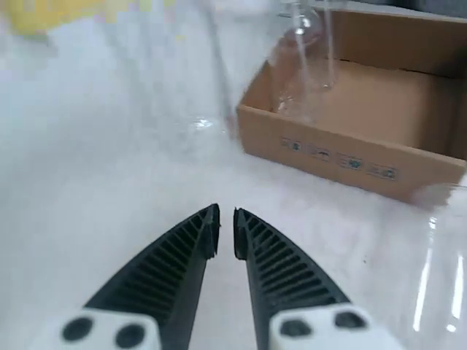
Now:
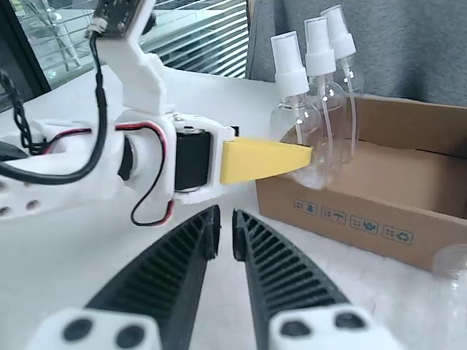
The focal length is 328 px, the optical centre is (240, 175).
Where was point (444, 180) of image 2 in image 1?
[430, 104]
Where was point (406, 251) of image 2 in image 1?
[389, 186]
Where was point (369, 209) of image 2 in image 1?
[355, 148]
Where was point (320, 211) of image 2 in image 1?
[304, 149]
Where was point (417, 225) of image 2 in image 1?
[403, 163]
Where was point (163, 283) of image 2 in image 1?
on the gripper
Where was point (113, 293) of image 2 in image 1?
on the gripper
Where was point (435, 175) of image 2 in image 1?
[420, 99]
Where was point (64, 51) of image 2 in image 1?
out of view
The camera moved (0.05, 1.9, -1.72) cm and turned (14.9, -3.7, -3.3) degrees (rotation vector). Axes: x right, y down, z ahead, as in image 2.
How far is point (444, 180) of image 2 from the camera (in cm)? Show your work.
Match in image 1: (430, 104)
Lens distortion: small
With the camera's turn undone = (430, 104) rotated by (-14.9, 3.7, 3.3) degrees = (457, 201)
Disparity in y = 201 − 180 = 21 px
Pixels from centre = 201 − 175 = 26 px
Depth = (focal length × move down − pixels from centre × move ahead) ÷ disparity = (328 × 1.9 − 26 × (-1.72)) ÷ 21 = (623.2 − (-44.72)) ÷ 21 = 667.92 ÷ 21 = 31.8 cm
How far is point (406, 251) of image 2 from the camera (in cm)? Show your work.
Match in image 1: (389, 186)
Lens distortion: small
With the camera's turn undone = (389, 186) rotated by (-14.9, 3.7, 3.3) degrees = (420, 286)
Disparity in y = 286 − 251 = 35 px
Pixels from centre = 286 − 175 = 111 px
Depth = (focal length × move down − pixels from centre × move ahead) ÷ disparity = (328 × 1.9 − 111 × (-1.72)) ÷ 35 = (623.2 − (-190.92)) ÷ 35 = 814.12 ÷ 35 = 23.3 cm
